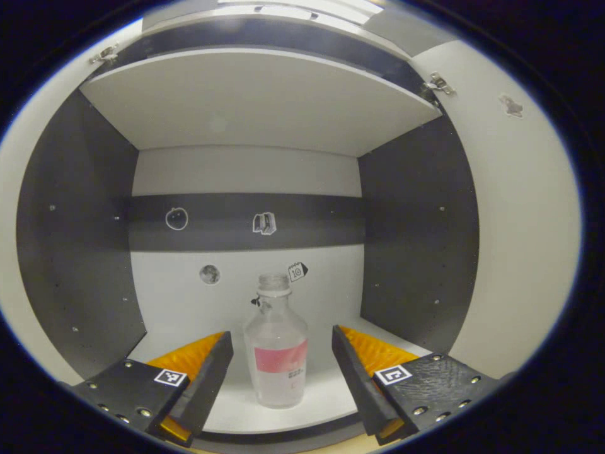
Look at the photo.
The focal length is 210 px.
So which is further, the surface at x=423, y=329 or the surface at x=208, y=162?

Seen from the camera, of the surface at x=423, y=329 and the surface at x=208, y=162 the further one is the surface at x=208, y=162.

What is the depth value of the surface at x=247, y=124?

The distance from the camera to the surface at x=247, y=124 is 29.1 cm.

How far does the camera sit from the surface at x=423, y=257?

The distance from the camera to the surface at x=423, y=257 is 29.2 cm.

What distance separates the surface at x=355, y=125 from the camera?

Judging by eye, the surface at x=355, y=125 is 30.9 cm from the camera.

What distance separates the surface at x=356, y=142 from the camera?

From the viewpoint of this photo, the surface at x=356, y=142 is 38.0 cm away.

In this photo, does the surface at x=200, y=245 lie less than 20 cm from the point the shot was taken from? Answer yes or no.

No

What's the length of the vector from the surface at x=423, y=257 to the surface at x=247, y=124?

Taking depth into account, the surface at x=423, y=257 and the surface at x=247, y=124 are 38.8 cm apart.

